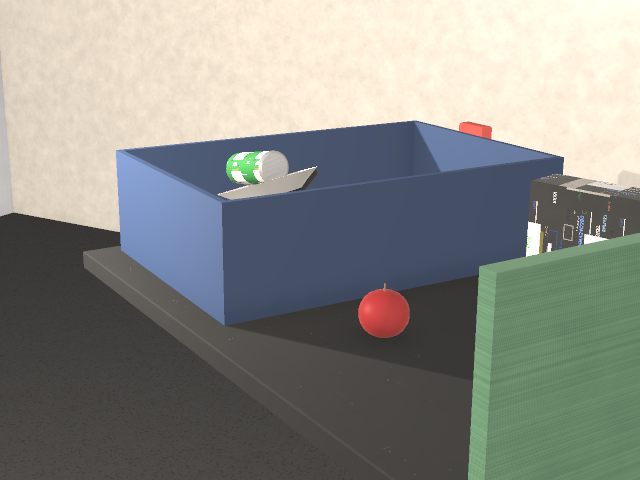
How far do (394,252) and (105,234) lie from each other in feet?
12.661

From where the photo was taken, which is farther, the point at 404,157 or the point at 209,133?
the point at 209,133

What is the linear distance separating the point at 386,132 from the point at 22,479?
156.8 cm

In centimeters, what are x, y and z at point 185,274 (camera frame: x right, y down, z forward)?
(-19.3, 5.0, 143.1)

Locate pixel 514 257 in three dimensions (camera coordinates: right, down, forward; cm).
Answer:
(30.9, 2.8, 158.2)

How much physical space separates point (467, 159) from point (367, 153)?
0.639 ft

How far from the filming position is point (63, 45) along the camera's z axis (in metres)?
5.044

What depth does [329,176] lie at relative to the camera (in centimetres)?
183.1

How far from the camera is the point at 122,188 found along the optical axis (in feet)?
5.300

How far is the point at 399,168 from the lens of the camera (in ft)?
6.264

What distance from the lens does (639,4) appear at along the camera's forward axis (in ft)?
11.799

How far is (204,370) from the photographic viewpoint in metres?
3.485

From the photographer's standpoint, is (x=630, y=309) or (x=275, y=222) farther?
(x=275, y=222)

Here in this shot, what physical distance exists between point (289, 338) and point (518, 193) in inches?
18.82

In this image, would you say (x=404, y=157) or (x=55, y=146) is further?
(x=55, y=146)

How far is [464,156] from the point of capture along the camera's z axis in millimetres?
1784

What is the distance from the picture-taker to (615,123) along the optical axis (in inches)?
147.34
